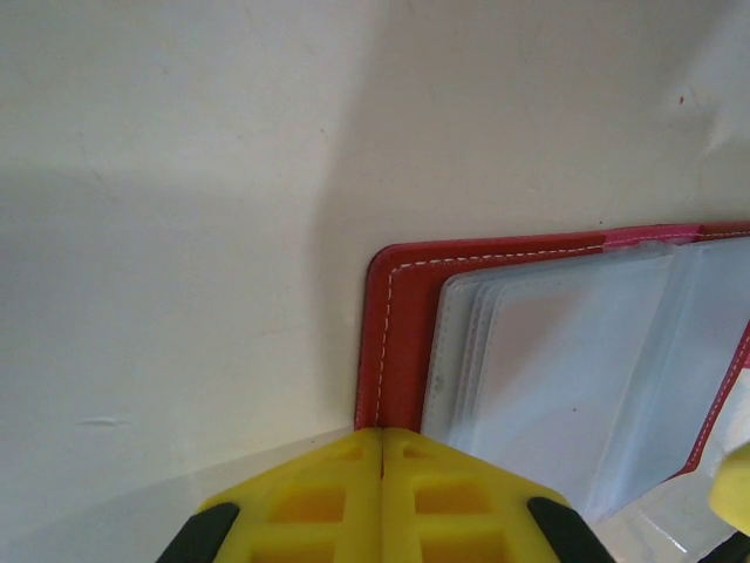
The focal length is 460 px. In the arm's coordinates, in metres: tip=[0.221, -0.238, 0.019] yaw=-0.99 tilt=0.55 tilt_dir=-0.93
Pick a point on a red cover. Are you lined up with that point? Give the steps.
Red cover: pixel (407, 275)
Where the gripper would land: (375, 442)
Gap right in the image: about 0.005 m
Gap up in the image: about 0.039 m
Image right, in the arm's axes = (cos(yaw), sin(yaw)) = (cos(-0.99), sin(-0.99)) = (0.549, -0.836)
Image up, in the arm's axes = (-sin(yaw), cos(yaw)) = (0.836, 0.549)
Move = gap right * image right + gap up * image up = 0.005 * (0.549, -0.836) + 0.039 * (0.836, 0.549) = (0.035, 0.017) m
Target = tip + move = (0.221, -0.238) + (0.035, 0.017) = (0.256, -0.221) m
Length of the move = sqrt(0.035^2 + 0.017^2) = 0.039 m
Lined up (within 0.02 m)? 0.039 >= 0.02, so no
